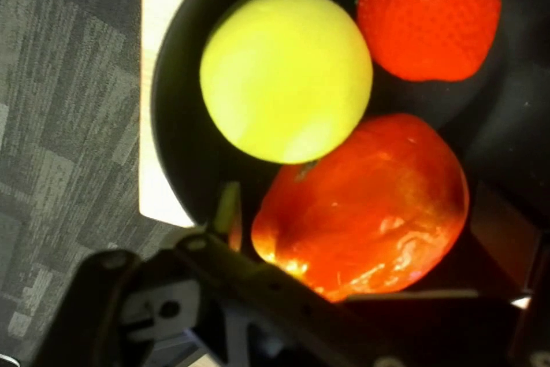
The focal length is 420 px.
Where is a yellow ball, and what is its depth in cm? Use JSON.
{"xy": [286, 76], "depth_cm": 12.7}
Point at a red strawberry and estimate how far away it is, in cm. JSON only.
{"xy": [428, 28], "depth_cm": 13.0}
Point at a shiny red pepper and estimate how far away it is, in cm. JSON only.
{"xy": [368, 212], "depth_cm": 14.2}
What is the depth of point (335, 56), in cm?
12.9
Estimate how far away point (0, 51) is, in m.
1.242
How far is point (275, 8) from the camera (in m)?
0.126
